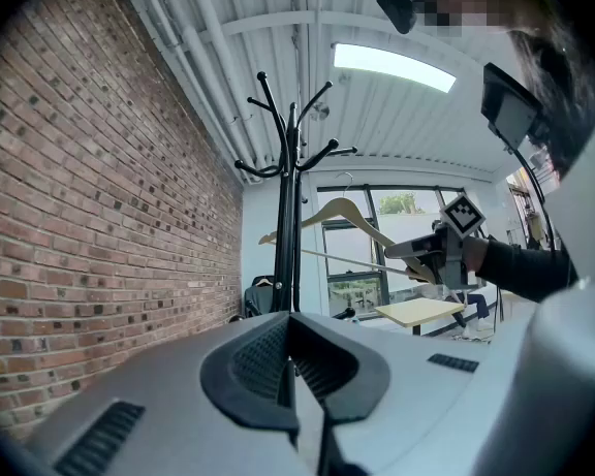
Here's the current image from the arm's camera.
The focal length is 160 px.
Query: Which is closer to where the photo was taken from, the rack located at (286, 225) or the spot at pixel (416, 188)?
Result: rack located at (286, 225)
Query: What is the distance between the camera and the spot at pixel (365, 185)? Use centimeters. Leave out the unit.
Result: 258.0
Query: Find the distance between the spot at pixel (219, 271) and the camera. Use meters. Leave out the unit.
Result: 1.451
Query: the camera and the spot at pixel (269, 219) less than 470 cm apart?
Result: Yep
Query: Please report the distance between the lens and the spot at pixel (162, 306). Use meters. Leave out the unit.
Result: 0.694
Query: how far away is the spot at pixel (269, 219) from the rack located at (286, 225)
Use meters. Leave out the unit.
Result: 1.976
